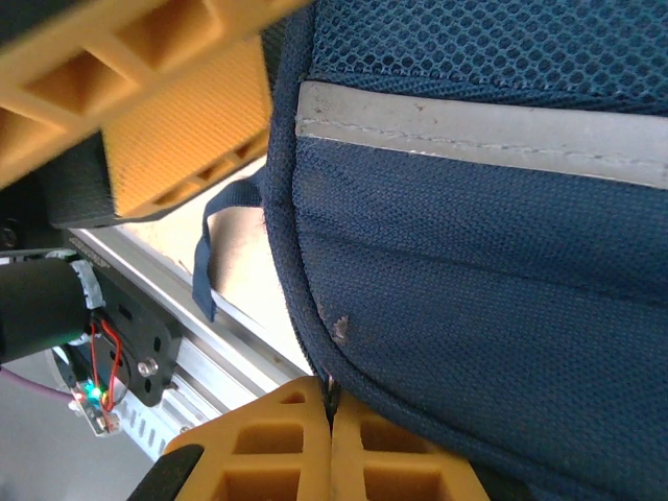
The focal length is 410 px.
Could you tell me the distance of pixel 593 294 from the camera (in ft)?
0.202

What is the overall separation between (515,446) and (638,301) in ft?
0.092

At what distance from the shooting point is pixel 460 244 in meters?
0.065

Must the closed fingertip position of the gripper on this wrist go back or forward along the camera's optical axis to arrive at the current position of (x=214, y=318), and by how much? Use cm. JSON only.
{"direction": "forward", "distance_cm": 14.8}

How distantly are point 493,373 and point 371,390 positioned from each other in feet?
0.066

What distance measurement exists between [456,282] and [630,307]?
0.025 metres

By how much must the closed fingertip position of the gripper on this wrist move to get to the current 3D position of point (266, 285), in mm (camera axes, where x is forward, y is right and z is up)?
(123, -38, 17)

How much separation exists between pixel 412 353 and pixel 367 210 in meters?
0.025

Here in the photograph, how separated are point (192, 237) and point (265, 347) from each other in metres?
0.078

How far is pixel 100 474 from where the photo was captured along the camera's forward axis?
0.343 meters

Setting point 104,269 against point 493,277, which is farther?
point 104,269

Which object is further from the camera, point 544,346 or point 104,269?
point 104,269

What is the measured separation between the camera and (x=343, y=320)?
0.072 metres

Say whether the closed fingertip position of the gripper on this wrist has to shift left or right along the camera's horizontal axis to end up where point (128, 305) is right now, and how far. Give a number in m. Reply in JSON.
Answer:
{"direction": "left", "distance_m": 0.134}

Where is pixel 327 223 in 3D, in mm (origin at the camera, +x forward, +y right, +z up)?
(72, -2, 5)

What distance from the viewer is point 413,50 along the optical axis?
6.6 cm

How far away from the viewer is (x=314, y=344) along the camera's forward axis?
0.237 ft

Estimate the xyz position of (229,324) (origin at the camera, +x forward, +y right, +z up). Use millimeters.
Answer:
(237, -62, -43)

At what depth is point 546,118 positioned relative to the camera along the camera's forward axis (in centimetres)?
5.9

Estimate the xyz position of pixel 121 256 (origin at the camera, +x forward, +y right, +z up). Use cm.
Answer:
(27.1, -14.3, -0.5)

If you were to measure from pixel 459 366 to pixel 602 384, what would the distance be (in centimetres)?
2.0

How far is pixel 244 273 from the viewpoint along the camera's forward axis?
22.3 centimetres

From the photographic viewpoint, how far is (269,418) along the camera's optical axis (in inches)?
2.83

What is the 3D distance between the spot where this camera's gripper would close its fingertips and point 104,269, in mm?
236
